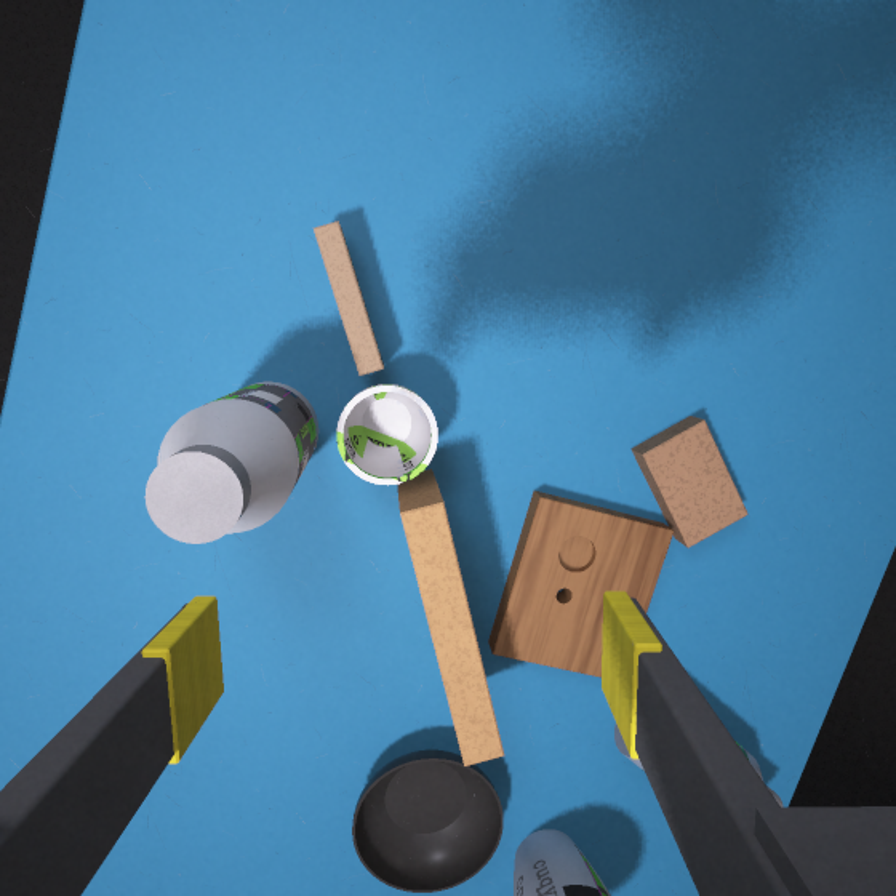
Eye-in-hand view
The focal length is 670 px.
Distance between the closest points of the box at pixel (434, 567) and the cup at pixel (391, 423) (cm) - 0.7 cm
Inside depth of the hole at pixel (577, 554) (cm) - 0.5 cm
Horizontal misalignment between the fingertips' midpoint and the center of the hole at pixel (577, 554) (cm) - 11.3 cm
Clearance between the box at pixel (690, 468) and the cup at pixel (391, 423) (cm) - 11.4 cm
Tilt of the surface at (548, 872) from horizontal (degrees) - 81 deg
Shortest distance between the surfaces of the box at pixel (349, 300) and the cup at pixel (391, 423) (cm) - 0.6 cm
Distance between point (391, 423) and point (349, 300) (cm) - 7.4 cm
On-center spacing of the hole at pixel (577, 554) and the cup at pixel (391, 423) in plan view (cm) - 12.5 cm
